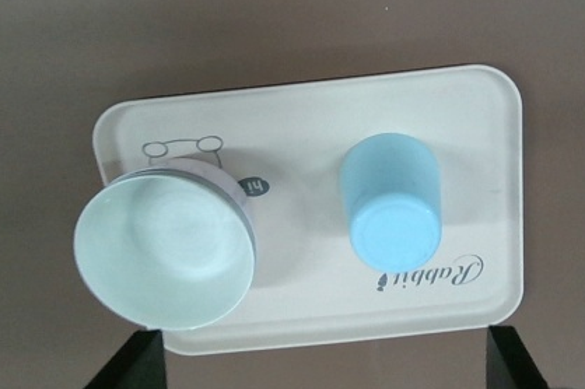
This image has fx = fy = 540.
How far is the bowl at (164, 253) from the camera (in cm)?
37.0
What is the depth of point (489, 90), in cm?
38.4
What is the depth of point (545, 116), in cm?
39.3
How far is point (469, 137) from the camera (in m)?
0.396
